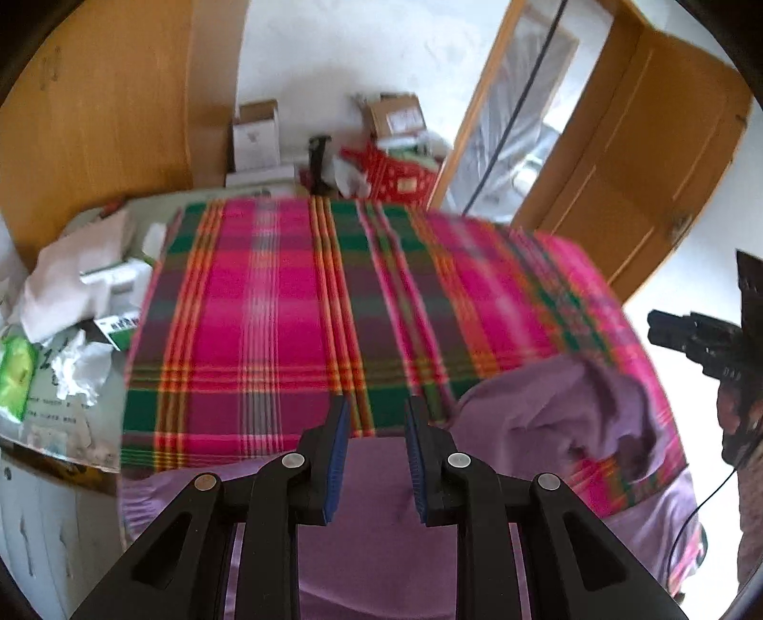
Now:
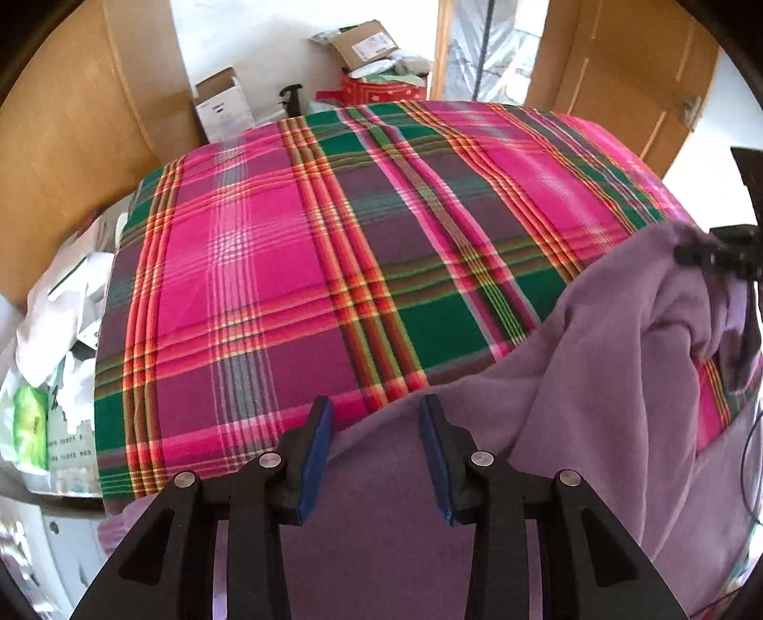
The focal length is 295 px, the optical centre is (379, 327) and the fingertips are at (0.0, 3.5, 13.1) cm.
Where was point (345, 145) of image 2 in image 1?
[357, 243]
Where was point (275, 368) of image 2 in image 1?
[283, 409]
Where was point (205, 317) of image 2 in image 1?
[236, 359]
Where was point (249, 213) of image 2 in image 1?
[277, 285]
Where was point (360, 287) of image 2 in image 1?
[346, 368]
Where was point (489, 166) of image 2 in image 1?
[458, 287]
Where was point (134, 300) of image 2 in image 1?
[175, 323]
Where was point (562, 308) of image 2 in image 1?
[461, 404]
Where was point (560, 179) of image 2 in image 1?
[513, 303]
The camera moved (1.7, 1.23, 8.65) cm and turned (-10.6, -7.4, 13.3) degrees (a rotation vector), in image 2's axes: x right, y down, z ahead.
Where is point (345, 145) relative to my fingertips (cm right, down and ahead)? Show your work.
In image 1: (357, 243)
Lens distortion: too large to triangulate
Depth by eye ≈ 22.9 cm
Right of the camera ≈ -3.1 cm
Down from the camera ≈ -16.6 cm
Offset = (right, down, depth) - fingertips = (-3.1, -16.6, 22.9) - (0.0, 3.5, 13.1) = (-3.1, -20.1, 9.8) cm
Between the fingers? no
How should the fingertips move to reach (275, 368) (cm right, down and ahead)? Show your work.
In image 1: (283, 409)
Lens distortion: small
Corrected for the turn = (283, 409) rotated by (10.6, 7.4, -13.3) degrees = (340, 365)
Parallax in x = 340 - 275 = 65 px
Pixels from centre = 340 - 379 = -39 px
Depth = (focal length × move right - pixels from centre × move ahead) / parallax = (295 × 1.7 - (-39) × 8.65) / 65 = (501.5 - (-337.35)) / 65 = 838.85 / 65 = 12.9 cm
Right of the camera ≈ -4.8 cm
Down from the camera ≈ 1.9 cm
Offset = (right, down, depth) - fingertips = (-4.8, 1.9, 12.9) - (0.0, 3.5, 13.1) = (-4.8, -1.6, -0.2) cm
Between the fingers? maybe
